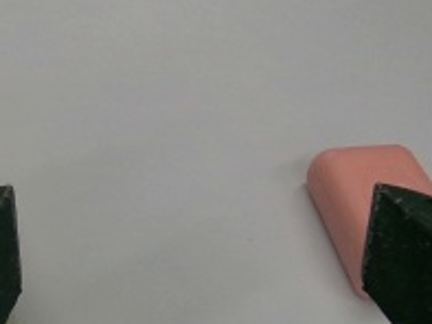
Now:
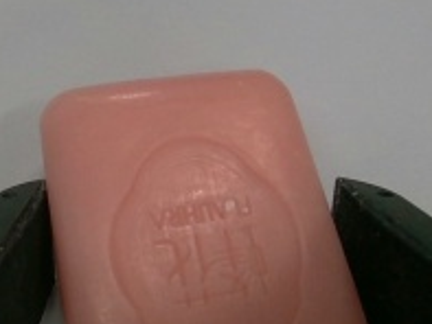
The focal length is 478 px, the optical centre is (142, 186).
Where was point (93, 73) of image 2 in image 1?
[311, 148]
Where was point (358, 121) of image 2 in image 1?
out of view
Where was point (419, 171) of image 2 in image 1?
out of view
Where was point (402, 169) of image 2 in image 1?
out of view
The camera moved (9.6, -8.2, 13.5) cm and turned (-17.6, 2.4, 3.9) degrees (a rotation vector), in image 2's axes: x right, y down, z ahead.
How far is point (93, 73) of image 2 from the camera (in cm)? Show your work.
In image 1: (311, 148)
Lens distortion: small
Corrected for the turn = (311, 148) rotated by (17.6, -2.4, -3.9) degrees = (293, -19)
Shift in x = 293 - 93 = 200 px
Pixels from centre = 293 - 142 = 151 px
Depth = (focal length × move right - pixels from centre × move ahead) / shift = (478 × 9.6 - 151 × 13.5) / 200 = (4588.8 - 2038.5) / 200 = 2550.3 / 200 = 12.8 cm
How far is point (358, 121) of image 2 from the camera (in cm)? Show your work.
In image 1: out of view, so can't triangulate
Estimated depth ≈ 12.7 cm
